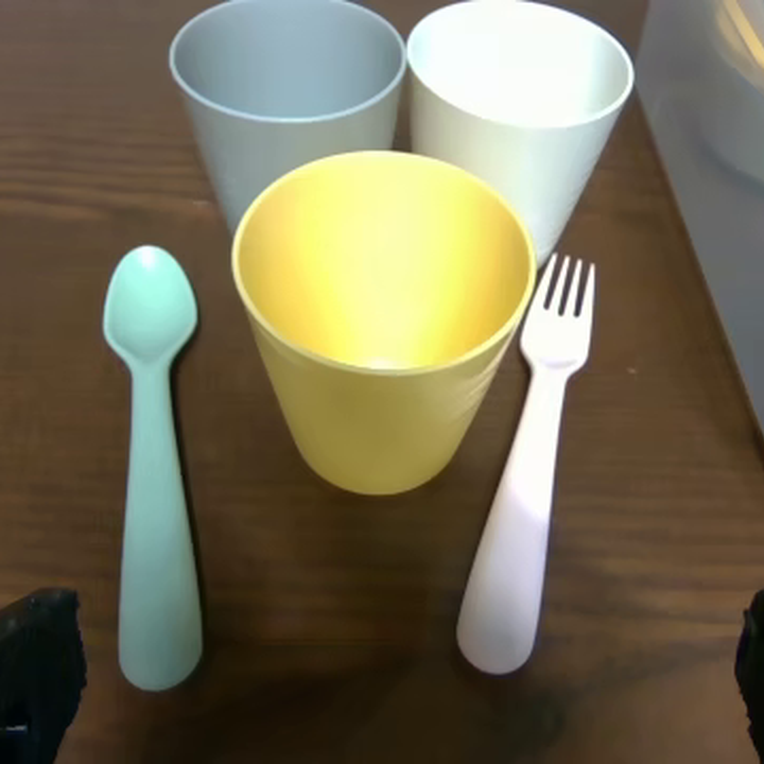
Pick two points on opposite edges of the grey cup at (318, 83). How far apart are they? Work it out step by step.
True size ~ 7.3 cm
Edge pixels: (193, 129), (405, 52)
Apparent size = sqrt((405 - 193)**2 + (129 - 52)**2) = 226 px
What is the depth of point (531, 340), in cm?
25.8
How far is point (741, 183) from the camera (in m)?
0.24
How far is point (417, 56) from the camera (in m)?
0.23
